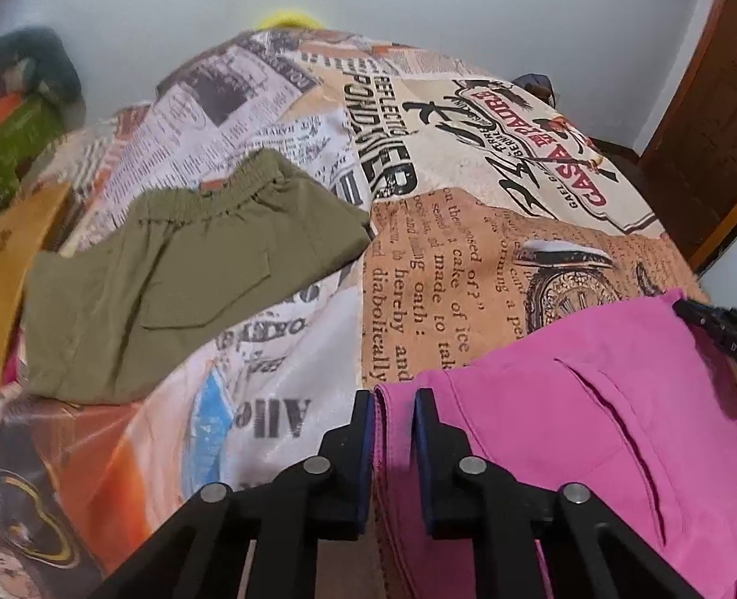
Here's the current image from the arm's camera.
So how far away from us is the surface at 514,440 in this picture? Use cm.
13.0

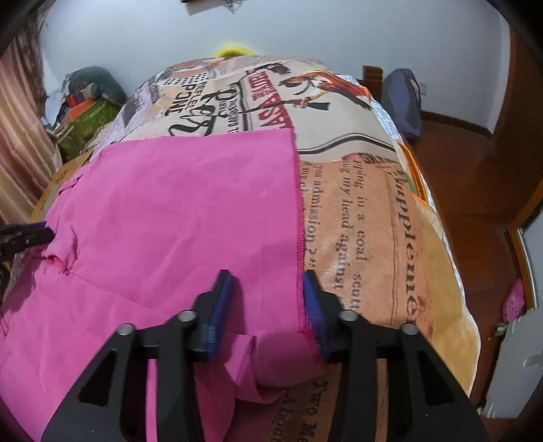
So how far away from us is the surface at 228,400 in this picture? Use cm.
7.0

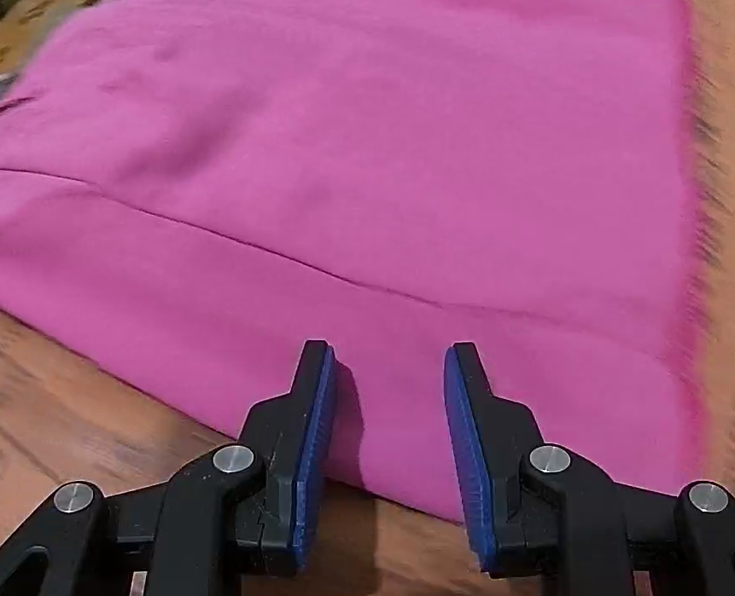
So how far away from us is the surface at 77,30 in this picture? Use cm.
24.3

